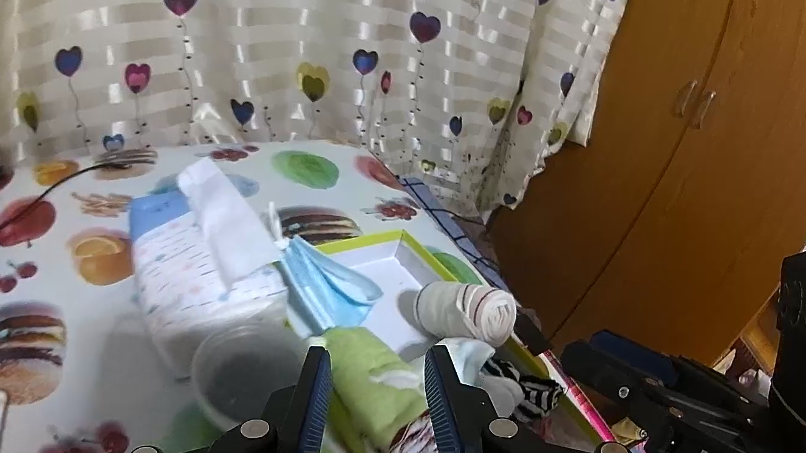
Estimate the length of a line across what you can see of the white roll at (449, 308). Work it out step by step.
Real size ≈ 8.1 cm
Opposite edges: (414, 301), (514, 321)
Apparent size = √((514 - 414)² + (321 - 301)²) = 102 px
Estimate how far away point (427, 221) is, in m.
0.452
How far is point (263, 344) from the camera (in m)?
0.195
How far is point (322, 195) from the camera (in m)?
0.437
